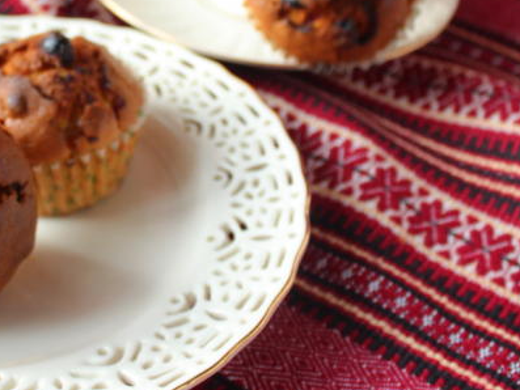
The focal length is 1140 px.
Could you estimate how far the paper muffin liner @ (84, 176) is from the camera? Round it. Answer in a sentence.
Answer: Relative to the camera, the paper muffin liner @ (84, 176) sits at a depth of 36 centimetres.
I'd like the distance from the camera to the surface at (74, 123). Round it. Answer in a sentence.
Answer: From the look of it, the surface at (74, 123) is 36 centimetres from the camera.
distance from camera to the surface at (435, 270)? Round it. Answer in a sentence.
Answer: The surface at (435, 270) has a depth from the camera of 37 centimetres.
depth from camera for the surface at (96, 111)
Round it. Answer in a sentence.
Answer: The depth of the surface at (96, 111) is 36 centimetres.
